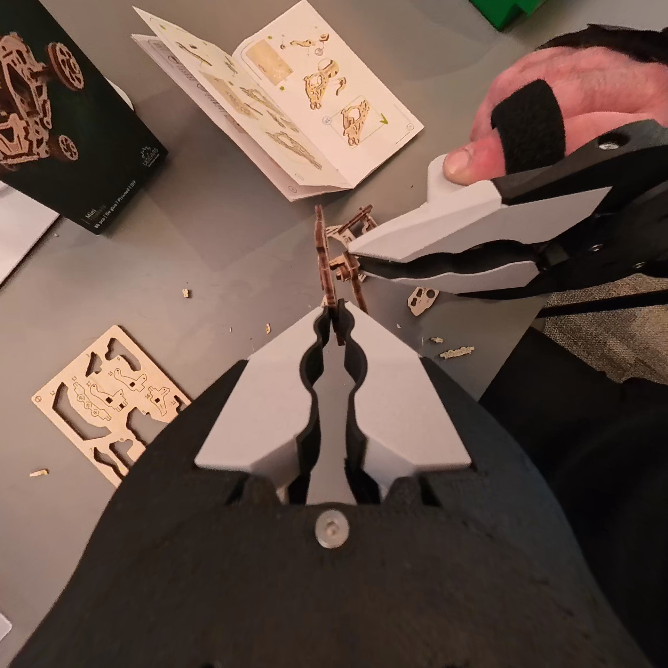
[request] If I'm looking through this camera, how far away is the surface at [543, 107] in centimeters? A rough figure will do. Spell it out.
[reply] Eleven centimetres.
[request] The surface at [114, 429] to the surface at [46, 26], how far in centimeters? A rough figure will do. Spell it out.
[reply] Twenty-six centimetres.
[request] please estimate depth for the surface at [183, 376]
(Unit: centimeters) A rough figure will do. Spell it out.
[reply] Twenty-four centimetres.
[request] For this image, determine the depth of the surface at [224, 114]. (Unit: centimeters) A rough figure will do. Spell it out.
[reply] Twenty centimetres.
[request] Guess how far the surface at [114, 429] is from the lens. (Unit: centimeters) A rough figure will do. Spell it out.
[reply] Twenty-three centimetres.
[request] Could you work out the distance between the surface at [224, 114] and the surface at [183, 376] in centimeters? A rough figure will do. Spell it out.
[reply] Twenty centimetres.
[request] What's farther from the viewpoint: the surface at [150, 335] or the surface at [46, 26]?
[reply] The surface at [150, 335].
